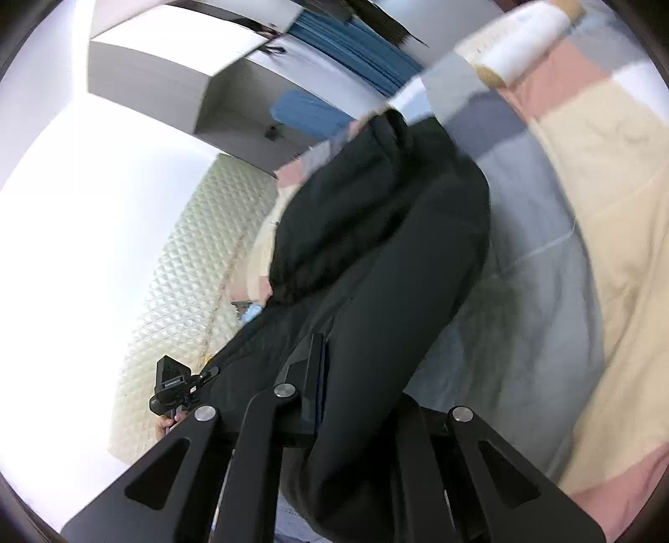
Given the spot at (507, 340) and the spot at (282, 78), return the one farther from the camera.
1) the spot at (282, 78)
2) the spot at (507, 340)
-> 1)
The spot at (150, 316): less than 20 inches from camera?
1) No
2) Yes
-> 1)
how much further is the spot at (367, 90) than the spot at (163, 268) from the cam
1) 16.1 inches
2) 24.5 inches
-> 2)
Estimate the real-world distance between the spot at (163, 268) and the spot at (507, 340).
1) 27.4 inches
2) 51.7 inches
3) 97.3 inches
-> 2)
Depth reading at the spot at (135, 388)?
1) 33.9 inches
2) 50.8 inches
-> 1)
